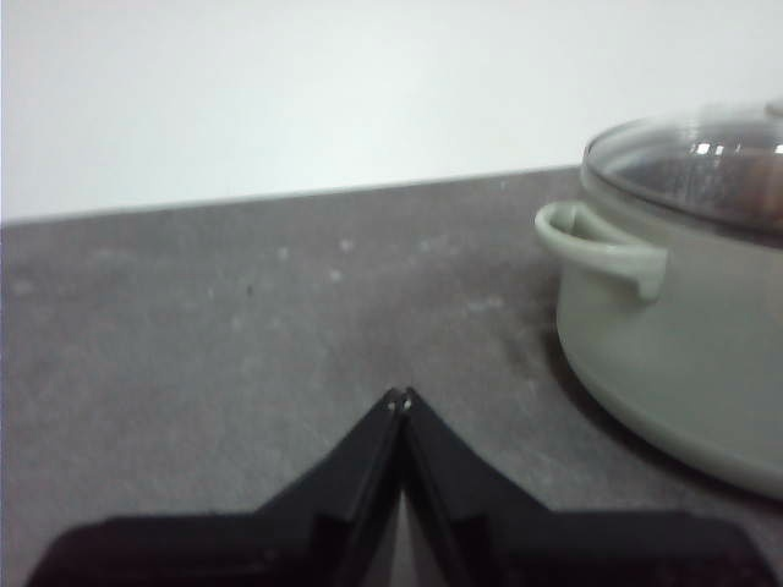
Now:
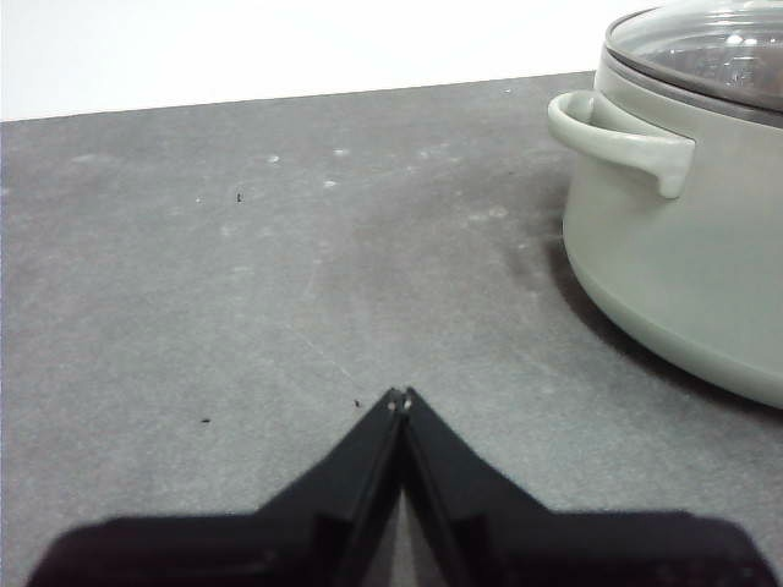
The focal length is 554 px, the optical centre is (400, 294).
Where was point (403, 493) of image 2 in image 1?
on the gripper
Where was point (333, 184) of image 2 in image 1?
[339, 276]
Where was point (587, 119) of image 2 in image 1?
[571, 229]
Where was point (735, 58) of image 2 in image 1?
[707, 164]
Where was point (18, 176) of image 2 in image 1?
[41, 270]
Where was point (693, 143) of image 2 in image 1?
[666, 252]
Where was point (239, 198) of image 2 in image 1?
[249, 291]
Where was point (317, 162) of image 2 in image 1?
[324, 254]
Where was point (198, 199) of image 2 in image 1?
[211, 292]
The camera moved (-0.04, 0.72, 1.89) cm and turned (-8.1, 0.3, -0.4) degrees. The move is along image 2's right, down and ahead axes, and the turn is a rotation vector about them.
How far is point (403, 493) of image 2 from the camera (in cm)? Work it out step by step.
Match in image 1: it moves with the camera, so can't triangulate
Depth ≈ 12.5 cm
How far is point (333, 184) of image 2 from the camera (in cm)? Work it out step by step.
Match in image 1: (339, 276)
Lens distortion: small
Corrected for the turn = (339, 276) rotated by (8.1, -0.3, 0.4) degrees = (336, 196)
Disparity in y = 196 - 184 = 12 px
Pixels from centre = 196 - 294 = -98 px
Depth = (focal length * move down - pixels from centre * move ahead) / disparity = (554 * 0.72 - (-98) * 1.89) / 12 = (398.88 - (-185.22)) / 12 = 584.1 / 12 = 48.7 cm
